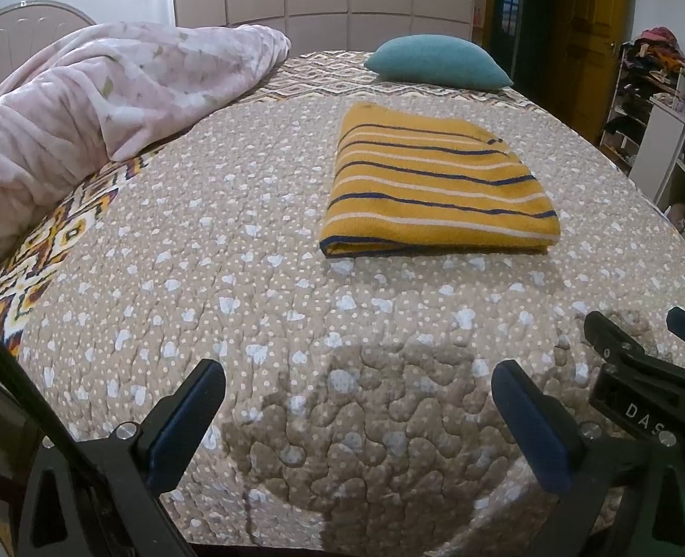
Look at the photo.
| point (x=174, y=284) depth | 9.5 inches |
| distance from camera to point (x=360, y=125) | 13.0 inches |
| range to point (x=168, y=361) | 7.4 inches |
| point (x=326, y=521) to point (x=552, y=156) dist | 22.6 inches |
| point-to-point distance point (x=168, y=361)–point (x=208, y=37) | 31.0 inches |
